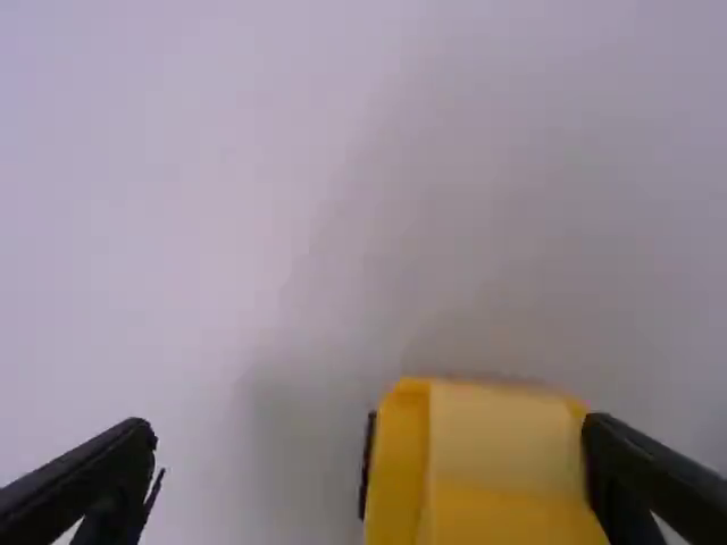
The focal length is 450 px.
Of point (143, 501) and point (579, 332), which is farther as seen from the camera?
point (579, 332)

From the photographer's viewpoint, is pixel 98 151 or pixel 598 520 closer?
pixel 598 520

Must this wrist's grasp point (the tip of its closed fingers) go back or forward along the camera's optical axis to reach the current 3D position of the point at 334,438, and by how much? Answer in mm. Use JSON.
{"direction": "forward", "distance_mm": 36}

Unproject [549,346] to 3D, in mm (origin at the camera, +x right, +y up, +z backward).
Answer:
(53, -20, -127)

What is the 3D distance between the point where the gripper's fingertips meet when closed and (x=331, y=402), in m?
0.037

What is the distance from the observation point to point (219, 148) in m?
0.135

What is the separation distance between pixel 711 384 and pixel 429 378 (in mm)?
79

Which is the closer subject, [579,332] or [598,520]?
[598,520]

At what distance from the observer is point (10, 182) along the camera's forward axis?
0.139 metres

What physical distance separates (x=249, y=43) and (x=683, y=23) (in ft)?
0.417

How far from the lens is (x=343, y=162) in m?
0.132

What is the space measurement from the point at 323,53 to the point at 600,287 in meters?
0.107

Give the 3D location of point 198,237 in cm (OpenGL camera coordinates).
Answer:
(-5.0, 1.2, -13.4)

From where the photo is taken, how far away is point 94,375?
0.445 feet

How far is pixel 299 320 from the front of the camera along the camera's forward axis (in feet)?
0.433

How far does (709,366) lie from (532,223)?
0.064 meters

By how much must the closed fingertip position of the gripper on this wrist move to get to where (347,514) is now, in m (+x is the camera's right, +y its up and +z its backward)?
(-0.006, -0.034, -0.035)

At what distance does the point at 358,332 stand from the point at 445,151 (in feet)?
0.193

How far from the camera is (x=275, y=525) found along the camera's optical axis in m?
0.131

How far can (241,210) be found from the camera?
0.134 metres

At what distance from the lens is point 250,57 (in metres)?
0.135

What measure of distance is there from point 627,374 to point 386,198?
0.085m

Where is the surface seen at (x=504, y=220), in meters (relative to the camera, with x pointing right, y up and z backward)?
(0.040, 0.017, -0.129)

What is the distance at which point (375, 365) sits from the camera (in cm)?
13.0

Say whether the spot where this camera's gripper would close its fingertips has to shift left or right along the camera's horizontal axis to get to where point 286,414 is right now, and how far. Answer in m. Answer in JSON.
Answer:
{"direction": "left", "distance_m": 0.024}
